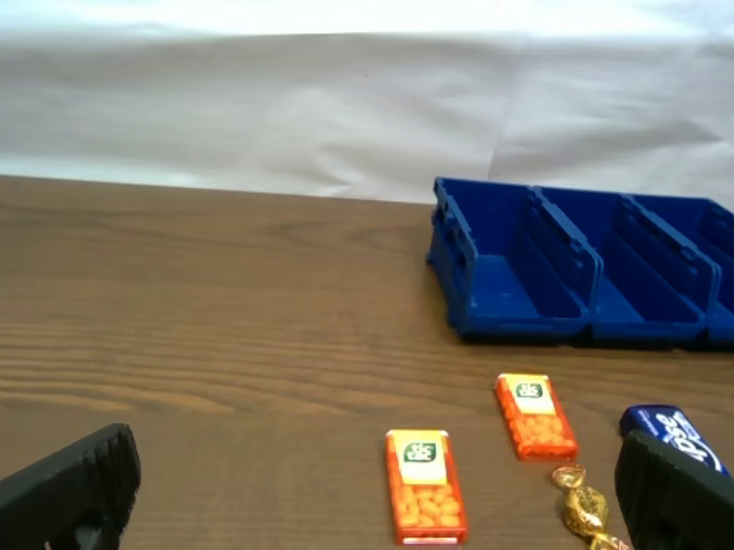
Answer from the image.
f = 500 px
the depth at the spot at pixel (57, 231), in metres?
Close to 0.486 m.
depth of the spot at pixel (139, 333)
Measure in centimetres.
Maybe 37.5 cm.
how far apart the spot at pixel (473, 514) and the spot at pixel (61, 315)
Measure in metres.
They're about 0.332 m apart.
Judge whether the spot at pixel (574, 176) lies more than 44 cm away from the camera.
yes
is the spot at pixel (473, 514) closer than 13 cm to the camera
no
